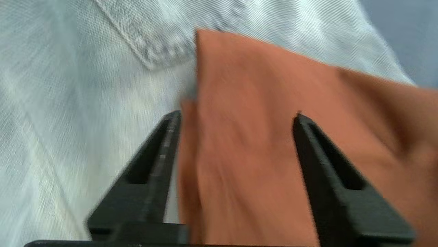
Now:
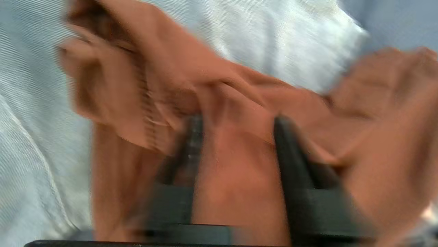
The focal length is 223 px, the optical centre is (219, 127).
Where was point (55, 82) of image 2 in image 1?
[119, 151]
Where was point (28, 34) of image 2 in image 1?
[102, 95]
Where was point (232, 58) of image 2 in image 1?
hidden
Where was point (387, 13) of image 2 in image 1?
out of view
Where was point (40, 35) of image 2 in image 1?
[114, 96]
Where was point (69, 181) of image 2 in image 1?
out of view
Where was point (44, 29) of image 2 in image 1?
[120, 89]
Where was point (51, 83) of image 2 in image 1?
[114, 152]
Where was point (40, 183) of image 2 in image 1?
out of view
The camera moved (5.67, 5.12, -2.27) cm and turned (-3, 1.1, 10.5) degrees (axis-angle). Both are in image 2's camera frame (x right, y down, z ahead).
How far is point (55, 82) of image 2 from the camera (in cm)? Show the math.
Same point in image 1: (119, 151)
Lens distortion: small
With the camera's turn undone = (119, 151) rotated by (3, -1.1, -10.5) degrees = (120, 158)
Parallax in y = 158 - 82 = 76 px
Pixels from centre = 158 - 127 = 31 px
Depth = (focal length * move down - pixels from centre * move ahead) / parallax = (223 * 5.12 - 31 * (-2.27)) / 76 = (1141.76 - (-70.37)) / 76 = 1212.13 / 76 = 15.9 cm
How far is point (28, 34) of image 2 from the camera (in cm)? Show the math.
Same point in image 1: (102, 95)
Lens distortion: small
With the camera's turn undone = (102, 95) rotated by (3, -1.1, -10.5) degrees = (91, 105)
Parallax in y = 105 - 34 = 71 px
Pixels from centre = 105 - 127 = -22 px
Depth = (focal length * move down - pixels from centre * move ahead) / parallax = (223 * 5.12 - (-22) * (-2.27)) / 71 = (1141.76 - 49.94) / 71 = 1091.82 / 71 = 15.4 cm
